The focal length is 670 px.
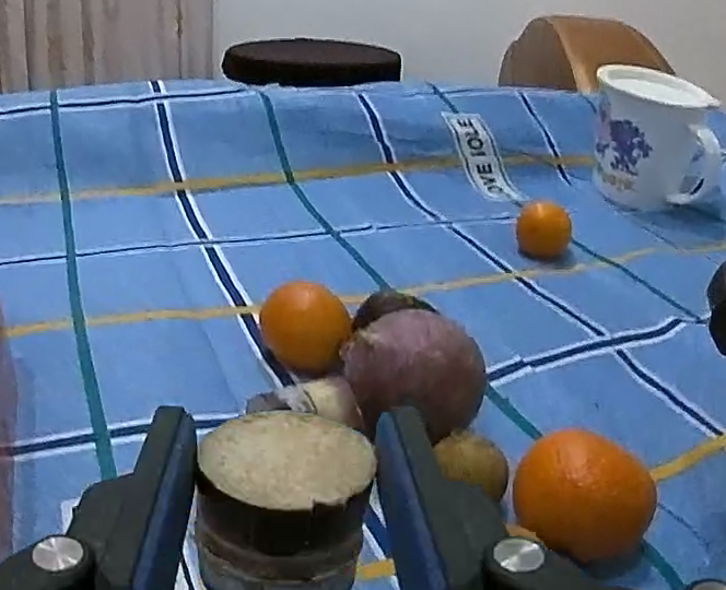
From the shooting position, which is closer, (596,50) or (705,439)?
(705,439)

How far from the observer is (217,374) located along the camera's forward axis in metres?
0.270

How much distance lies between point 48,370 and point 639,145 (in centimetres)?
43.1

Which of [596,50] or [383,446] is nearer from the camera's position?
[383,446]

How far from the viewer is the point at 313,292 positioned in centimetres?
28.1

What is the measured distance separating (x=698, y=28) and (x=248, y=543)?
112.80 inches

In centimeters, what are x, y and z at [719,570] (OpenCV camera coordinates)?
(12.1, 9.3, 18.9)

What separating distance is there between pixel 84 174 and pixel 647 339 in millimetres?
362

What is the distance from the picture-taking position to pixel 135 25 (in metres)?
1.994

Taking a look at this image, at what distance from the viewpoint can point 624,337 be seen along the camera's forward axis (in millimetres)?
319

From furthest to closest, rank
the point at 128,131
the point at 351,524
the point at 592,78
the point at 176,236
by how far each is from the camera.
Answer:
the point at 592,78 > the point at 128,131 > the point at 176,236 > the point at 351,524

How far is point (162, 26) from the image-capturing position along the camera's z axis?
2.152m

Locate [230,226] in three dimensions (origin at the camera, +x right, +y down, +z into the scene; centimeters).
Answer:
(-8.0, -4.1, 40.2)

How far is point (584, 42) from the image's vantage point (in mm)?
1464

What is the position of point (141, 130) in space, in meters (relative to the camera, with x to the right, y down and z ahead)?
(-0.154, -0.115, 0.445)

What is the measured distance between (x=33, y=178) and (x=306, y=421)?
1.205 ft

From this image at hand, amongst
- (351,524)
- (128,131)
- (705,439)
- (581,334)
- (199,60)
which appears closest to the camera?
(351,524)

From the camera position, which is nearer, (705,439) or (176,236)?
(705,439)

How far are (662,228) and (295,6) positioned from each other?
241.3 cm

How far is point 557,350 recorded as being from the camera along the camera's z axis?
0.305 meters

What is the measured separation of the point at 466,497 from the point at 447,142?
1.446 feet

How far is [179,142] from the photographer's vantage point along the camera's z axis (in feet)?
1.472

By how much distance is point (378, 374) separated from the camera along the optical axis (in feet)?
0.733
